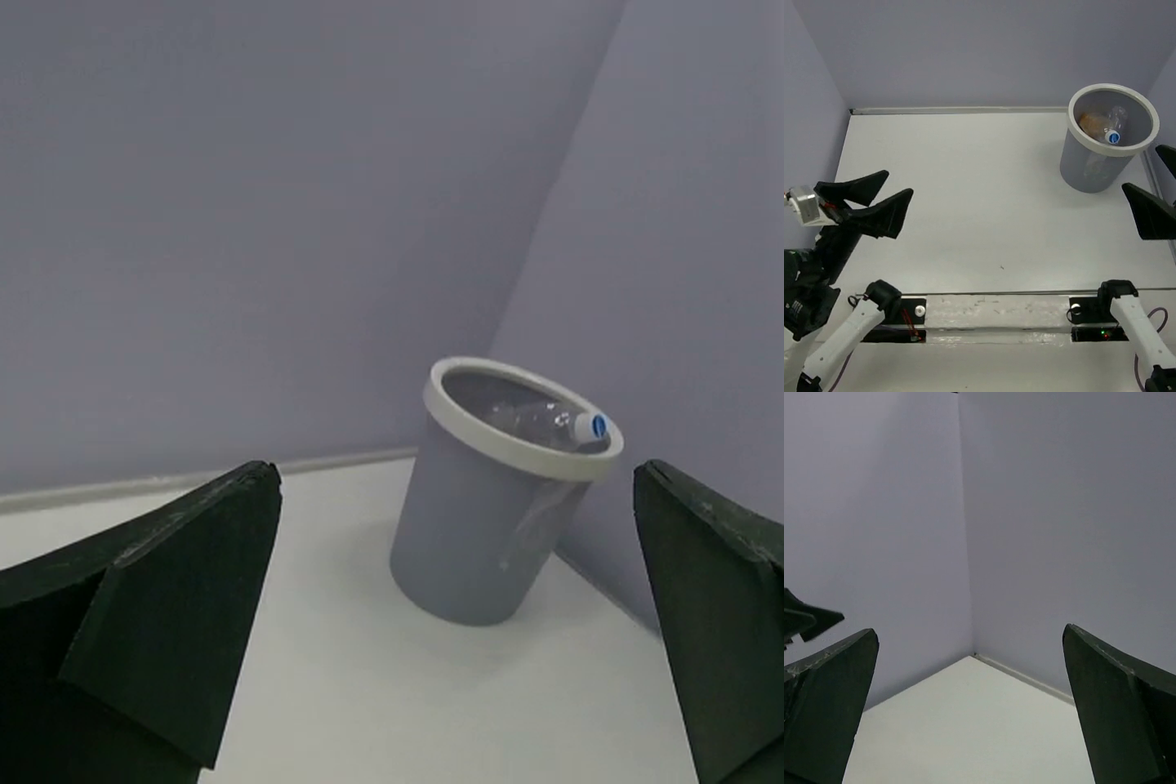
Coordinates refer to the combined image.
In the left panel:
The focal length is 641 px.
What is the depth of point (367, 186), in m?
0.847
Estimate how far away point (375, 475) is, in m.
1.048
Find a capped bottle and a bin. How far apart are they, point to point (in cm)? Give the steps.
Capped bottle: pixel (584, 427), depth ≈ 85.8 cm
Bin: pixel (488, 548), depth ≈ 74.7 cm
Difference across the image ≈ 18.9 cm
Depth difference = 85.8 − 74.7 = 11.1 cm
Straight-line distance = √(difference across the image² + depth difference²) = √(18.9² + 11.1²) = 21.9 cm
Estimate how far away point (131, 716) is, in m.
0.087
